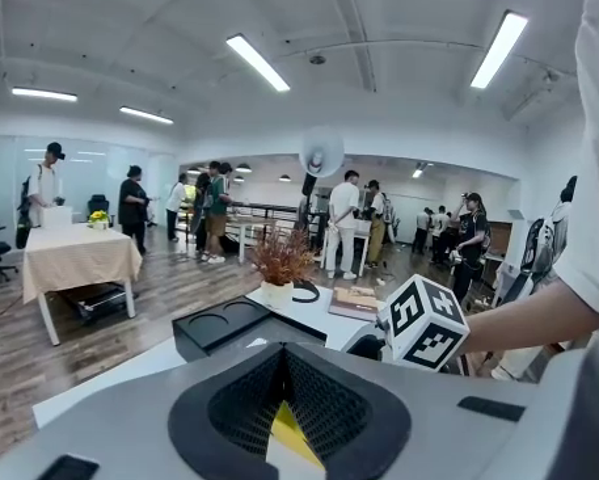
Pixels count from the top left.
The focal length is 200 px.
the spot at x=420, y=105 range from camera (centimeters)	274.7
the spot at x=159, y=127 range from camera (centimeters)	419.6
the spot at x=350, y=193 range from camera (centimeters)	301.4
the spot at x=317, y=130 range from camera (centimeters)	56.6
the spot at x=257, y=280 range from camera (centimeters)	276.8
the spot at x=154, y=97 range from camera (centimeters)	344.7
